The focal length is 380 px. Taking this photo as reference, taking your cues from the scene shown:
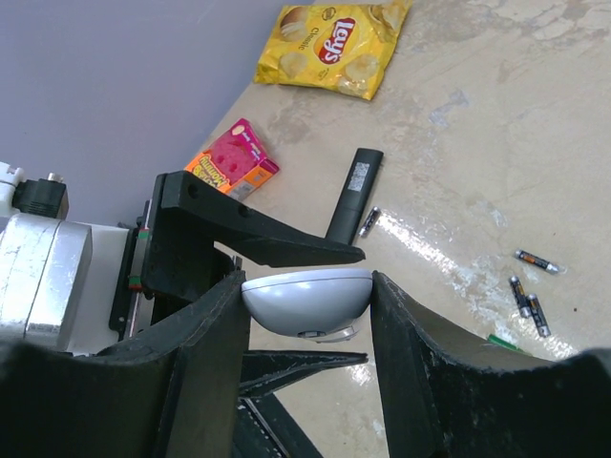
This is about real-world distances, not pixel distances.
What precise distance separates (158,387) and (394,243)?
16.97 inches

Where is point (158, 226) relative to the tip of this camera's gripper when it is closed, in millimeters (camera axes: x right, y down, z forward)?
(-73, -22, 32)

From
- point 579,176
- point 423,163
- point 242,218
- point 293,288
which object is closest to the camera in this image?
point 293,288

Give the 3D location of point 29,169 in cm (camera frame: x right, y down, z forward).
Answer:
(-42.3, -9.8, 55.2)

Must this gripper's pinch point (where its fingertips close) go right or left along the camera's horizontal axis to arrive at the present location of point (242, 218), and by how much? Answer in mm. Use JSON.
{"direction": "left", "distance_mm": 37}

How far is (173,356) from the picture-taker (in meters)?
0.07

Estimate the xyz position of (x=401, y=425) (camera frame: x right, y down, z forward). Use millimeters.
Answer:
(24, 52, 102)

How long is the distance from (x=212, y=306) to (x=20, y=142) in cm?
59.3

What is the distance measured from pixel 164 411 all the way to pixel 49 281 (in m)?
0.09

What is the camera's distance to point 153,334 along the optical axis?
0.278 feet

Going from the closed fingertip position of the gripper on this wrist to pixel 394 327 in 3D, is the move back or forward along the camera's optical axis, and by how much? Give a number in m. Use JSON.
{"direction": "back", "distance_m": 0.041}

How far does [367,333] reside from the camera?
1.500 ft

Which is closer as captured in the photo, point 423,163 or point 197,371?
point 197,371

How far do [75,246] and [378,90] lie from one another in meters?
0.51

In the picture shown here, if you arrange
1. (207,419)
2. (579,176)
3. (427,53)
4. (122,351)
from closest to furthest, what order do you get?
(122,351) → (207,419) → (579,176) → (427,53)

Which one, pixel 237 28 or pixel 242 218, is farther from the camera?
pixel 237 28

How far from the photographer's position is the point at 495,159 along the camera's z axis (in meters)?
0.45

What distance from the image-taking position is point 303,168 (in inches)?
22.52

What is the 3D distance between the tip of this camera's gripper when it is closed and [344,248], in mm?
82

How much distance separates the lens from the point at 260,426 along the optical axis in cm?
47.9

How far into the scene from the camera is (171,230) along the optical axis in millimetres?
188

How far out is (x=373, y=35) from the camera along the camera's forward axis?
21.89 inches

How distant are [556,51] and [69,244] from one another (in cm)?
55.6

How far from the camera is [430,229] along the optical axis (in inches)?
18.13

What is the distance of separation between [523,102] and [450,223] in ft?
0.58

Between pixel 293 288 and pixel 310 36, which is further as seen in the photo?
pixel 310 36

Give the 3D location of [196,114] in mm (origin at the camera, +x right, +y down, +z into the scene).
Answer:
(-213, -219, 683)
